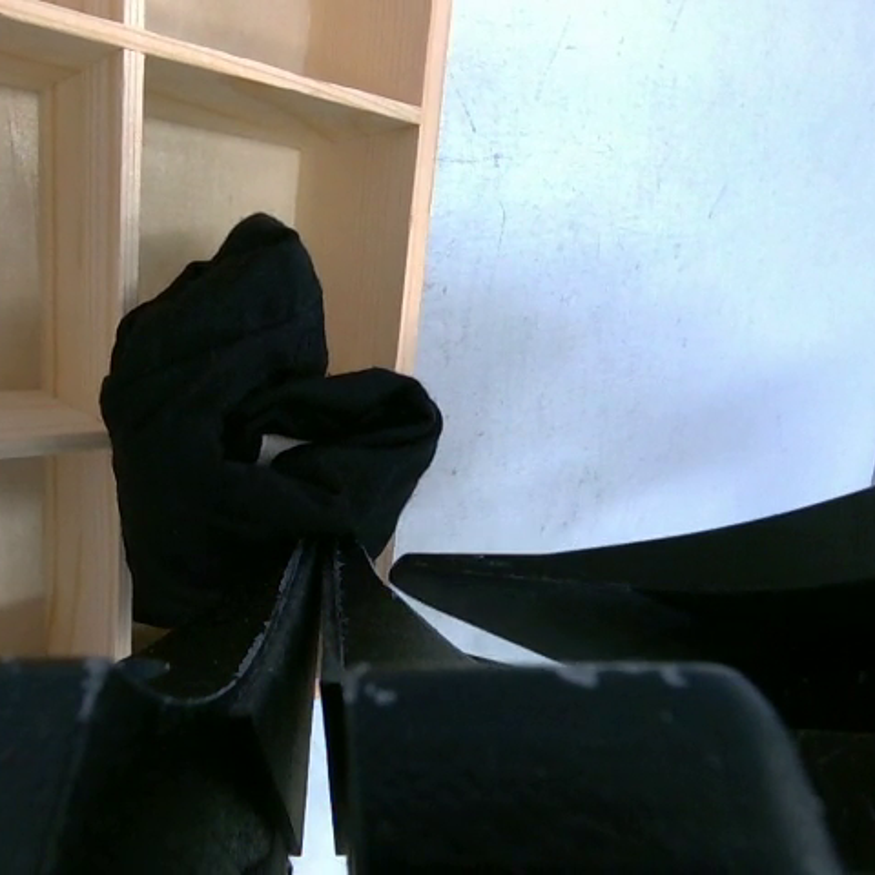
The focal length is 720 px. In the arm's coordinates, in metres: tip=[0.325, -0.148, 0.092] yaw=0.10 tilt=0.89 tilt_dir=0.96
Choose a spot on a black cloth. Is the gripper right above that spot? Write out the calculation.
Black cloth: at (219, 360)
Going straight down, the gripper lands at: (161, 446)
Gap right in the image ≈ -0.020 m (measured in the arm's xy plane; from this camera angle, the point appears right of the landing spot)
Gap up in the image ≈ 0.035 m
Image right, in the arm's axes = (cos(yaw), sin(yaw)) = (cos(0.10), sin(0.10)) = (0.995, 0.100)
Image up, in the arm's axes = (-sin(yaw), cos(yaw)) = (-0.100, 0.995)
Move = gap right × image right + gap up × image up = -0.020 × (0.995, 0.100) + 0.035 × (-0.100, 0.995) = (-0.023, 0.033) m
Target = tip + move = (0.325, -0.148) + (-0.023, 0.033) = (0.302, -0.115) m
Length of the move = √((-0.023)² + 0.033²) = 0.040 m
Lined up (within 0.02 m)? 0.040 ≥ 0.02, so no
